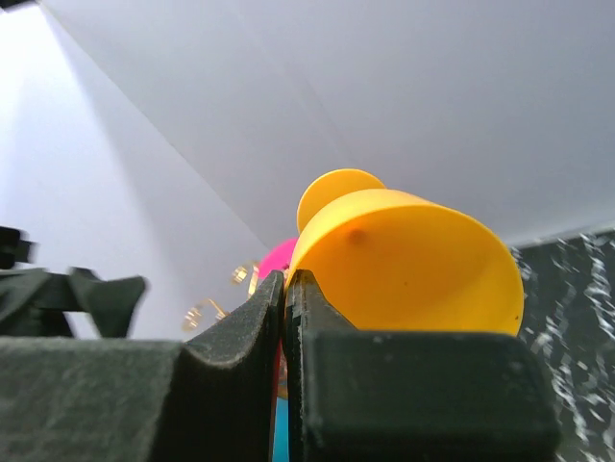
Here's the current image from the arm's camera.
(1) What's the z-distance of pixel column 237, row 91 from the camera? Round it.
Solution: 79 centimeters
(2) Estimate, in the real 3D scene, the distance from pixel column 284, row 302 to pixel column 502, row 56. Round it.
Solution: 59 centimeters
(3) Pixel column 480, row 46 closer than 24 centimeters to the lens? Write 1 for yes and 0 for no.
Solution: 0
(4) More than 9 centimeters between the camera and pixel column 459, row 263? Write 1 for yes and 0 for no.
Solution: 1
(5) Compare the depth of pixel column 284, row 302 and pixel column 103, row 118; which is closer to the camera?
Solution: Pixel column 284, row 302
